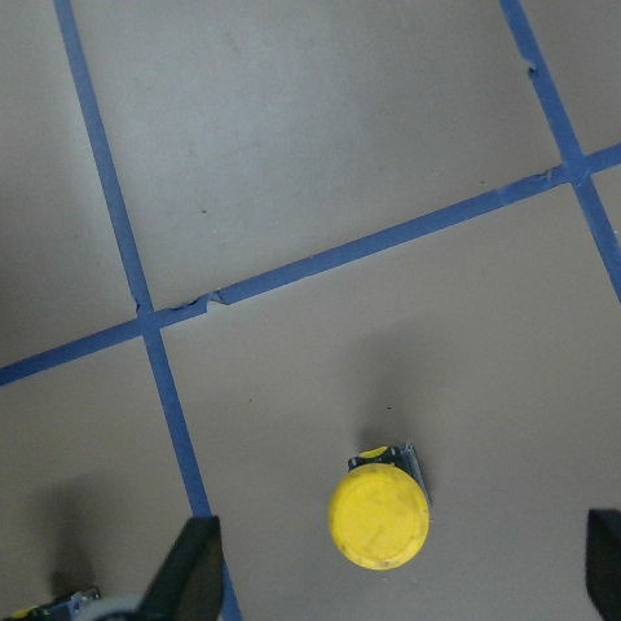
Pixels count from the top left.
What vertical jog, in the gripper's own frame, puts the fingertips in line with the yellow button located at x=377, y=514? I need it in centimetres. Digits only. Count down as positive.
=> 2.5
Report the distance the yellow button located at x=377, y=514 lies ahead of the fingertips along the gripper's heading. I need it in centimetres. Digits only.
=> 6.5
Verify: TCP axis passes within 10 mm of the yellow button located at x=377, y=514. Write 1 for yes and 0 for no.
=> 0
